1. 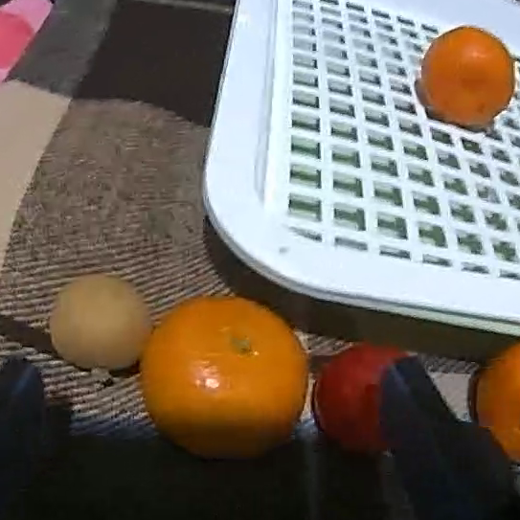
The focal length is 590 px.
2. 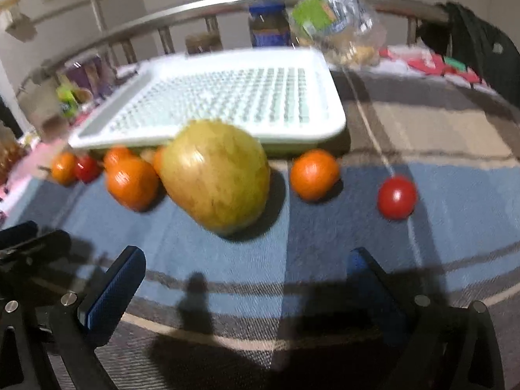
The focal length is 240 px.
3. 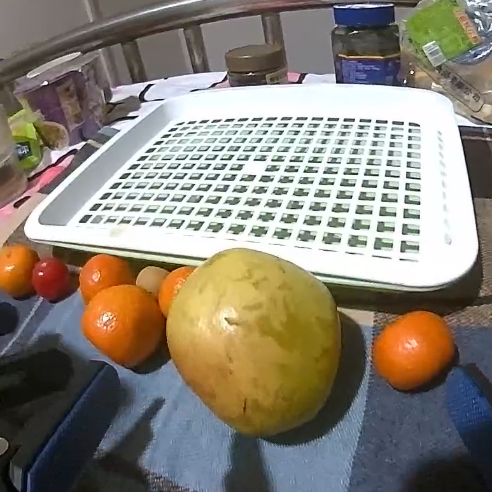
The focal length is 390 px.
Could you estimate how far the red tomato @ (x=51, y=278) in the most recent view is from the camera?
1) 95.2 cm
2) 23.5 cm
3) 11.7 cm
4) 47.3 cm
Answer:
2
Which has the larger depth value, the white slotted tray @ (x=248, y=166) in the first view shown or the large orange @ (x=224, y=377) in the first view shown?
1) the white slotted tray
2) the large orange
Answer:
1
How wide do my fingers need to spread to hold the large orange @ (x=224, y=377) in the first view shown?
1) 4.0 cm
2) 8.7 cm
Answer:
1
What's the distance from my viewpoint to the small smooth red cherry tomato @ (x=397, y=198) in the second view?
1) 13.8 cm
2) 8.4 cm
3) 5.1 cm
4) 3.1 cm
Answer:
1
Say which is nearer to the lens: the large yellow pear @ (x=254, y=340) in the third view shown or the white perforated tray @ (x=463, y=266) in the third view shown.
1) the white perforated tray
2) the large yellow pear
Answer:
2
